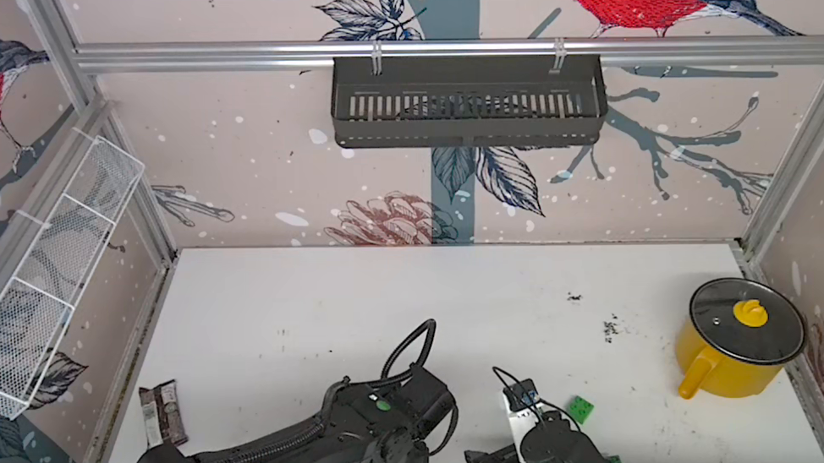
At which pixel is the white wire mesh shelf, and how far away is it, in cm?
(8, 348), 81.0 cm
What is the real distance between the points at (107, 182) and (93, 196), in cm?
5.1
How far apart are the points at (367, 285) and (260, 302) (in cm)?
20.2
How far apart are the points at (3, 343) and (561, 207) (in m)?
0.94
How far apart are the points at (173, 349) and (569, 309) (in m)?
0.72
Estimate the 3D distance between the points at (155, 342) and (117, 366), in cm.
10.0
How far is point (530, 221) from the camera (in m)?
1.23
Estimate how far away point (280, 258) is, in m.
1.23
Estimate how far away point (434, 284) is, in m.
1.18
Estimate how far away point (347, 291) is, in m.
1.17
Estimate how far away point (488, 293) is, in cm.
115.9
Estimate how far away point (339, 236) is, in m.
1.26
